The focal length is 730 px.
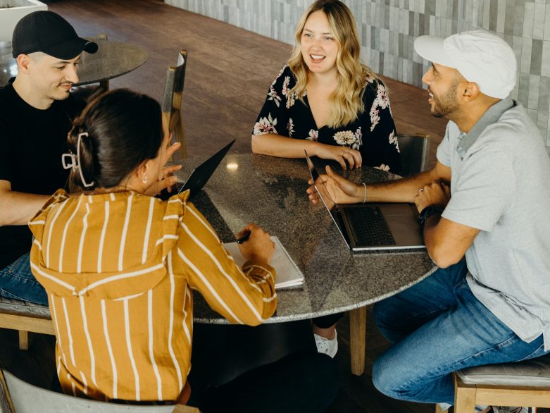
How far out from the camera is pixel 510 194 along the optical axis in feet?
5.60

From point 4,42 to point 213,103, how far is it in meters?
1.92

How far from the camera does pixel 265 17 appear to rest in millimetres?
8150

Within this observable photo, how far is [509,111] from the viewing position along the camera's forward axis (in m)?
1.80

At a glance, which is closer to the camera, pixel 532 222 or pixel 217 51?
pixel 532 222

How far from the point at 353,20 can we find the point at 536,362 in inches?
53.9

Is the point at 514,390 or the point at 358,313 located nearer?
the point at 514,390

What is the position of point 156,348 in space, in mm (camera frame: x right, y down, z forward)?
(-228, 274, 1413)

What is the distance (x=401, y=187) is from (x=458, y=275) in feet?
1.01

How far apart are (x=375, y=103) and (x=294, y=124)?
303 millimetres

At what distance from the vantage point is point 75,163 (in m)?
1.48

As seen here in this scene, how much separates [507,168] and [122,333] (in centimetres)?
94

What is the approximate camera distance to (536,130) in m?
1.80

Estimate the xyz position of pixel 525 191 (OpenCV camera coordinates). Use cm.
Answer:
(59, -4, 172)

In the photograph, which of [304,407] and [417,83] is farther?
[417,83]

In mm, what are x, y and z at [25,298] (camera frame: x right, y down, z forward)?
(-735, 271, 2166)

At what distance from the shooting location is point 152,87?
20.6 feet

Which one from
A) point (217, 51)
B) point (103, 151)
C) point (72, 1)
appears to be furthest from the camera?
point (72, 1)

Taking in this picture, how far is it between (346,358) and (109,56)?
2.21 meters

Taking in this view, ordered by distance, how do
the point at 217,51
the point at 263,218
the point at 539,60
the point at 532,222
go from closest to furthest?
the point at 532,222 < the point at 263,218 < the point at 539,60 < the point at 217,51

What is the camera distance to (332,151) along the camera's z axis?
2461 millimetres

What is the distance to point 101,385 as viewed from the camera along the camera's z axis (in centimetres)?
144

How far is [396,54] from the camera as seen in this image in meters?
6.26
